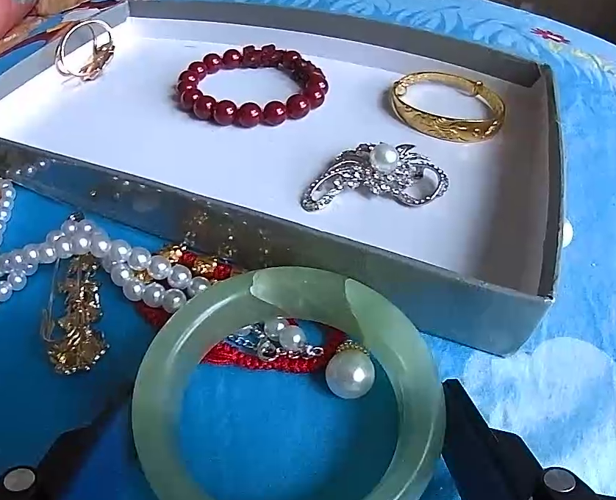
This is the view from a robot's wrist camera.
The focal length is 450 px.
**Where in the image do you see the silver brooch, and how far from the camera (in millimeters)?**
376,178, 170mm

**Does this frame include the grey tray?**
yes

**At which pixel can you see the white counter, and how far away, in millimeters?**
I can't spot any white counter.

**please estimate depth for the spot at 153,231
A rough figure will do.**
158mm

